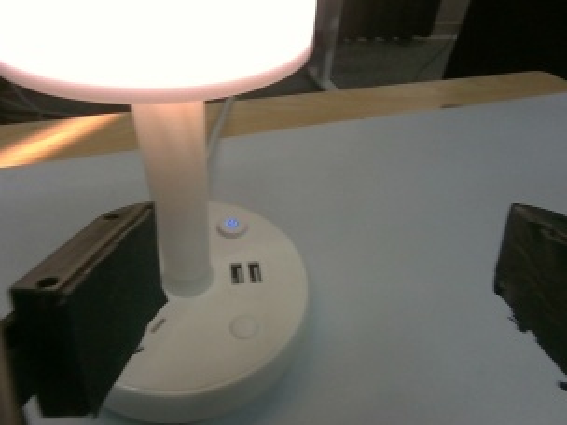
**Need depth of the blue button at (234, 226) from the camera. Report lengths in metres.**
The estimated depth of the blue button at (234, 226) from the camera is 0.218 m.

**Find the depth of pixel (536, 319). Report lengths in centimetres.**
From the viewpoint of this photo, pixel (536, 319) is 8.0 cm away.

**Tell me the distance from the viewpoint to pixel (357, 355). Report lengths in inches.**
The range from the camera to pixel (357, 355) is 8.0 in.

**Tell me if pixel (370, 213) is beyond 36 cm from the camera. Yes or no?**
No

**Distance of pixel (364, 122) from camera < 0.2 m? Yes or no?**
No

